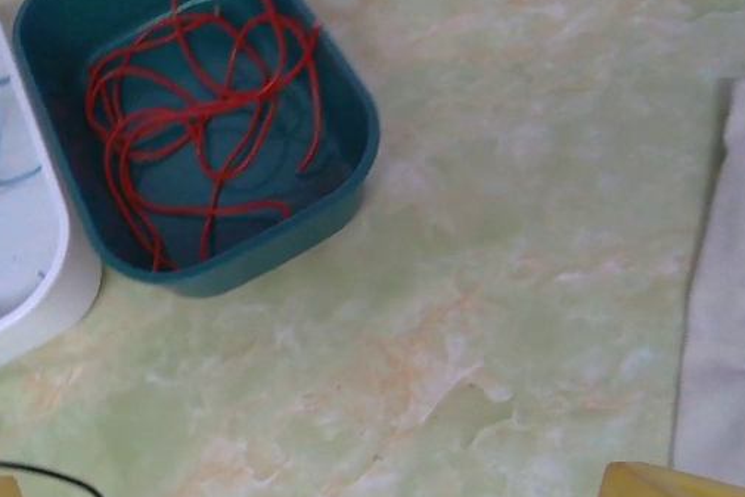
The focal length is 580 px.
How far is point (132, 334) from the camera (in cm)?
34.5
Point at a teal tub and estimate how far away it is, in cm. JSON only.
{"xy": [266, 266], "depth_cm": 32.1}
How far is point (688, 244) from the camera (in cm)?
31.2
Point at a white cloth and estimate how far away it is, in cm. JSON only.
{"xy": [723, 303], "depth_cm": 29.2}
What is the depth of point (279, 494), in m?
0.301
